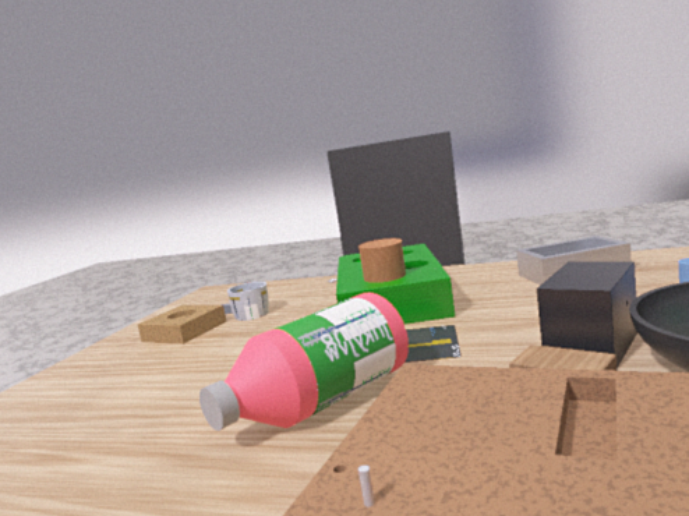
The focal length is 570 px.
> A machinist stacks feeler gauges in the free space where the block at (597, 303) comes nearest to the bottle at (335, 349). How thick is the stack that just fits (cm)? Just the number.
10.2
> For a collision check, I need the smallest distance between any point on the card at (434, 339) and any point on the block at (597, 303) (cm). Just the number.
6.8
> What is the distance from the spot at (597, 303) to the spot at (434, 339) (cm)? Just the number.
16.3
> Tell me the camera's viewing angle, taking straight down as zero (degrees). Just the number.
79
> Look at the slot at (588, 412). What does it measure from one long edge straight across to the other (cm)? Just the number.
2.8
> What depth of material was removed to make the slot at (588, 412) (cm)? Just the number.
1.6
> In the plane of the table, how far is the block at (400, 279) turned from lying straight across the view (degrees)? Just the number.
90
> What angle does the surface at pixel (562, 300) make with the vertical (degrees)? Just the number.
0
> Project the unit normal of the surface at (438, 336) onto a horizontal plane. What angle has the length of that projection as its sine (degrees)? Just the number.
0
